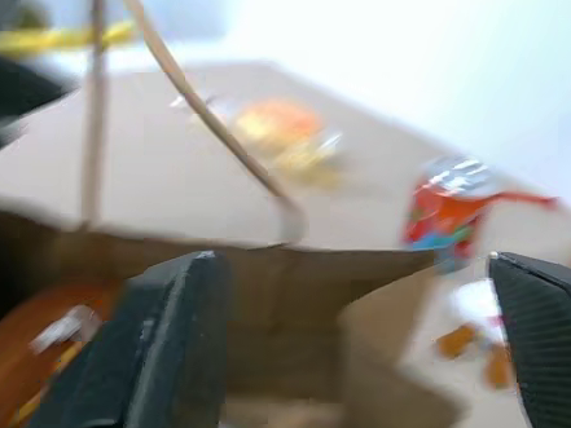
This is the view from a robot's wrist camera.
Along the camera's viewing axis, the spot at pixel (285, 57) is 79.6 cm out.
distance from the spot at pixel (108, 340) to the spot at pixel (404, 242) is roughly 38.7 cm
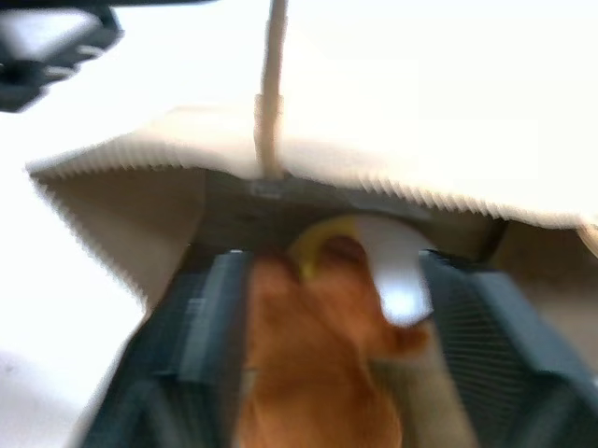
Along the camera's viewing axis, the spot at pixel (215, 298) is 6.6 cm out.
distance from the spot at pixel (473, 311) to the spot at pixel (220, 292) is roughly 4.8 cm
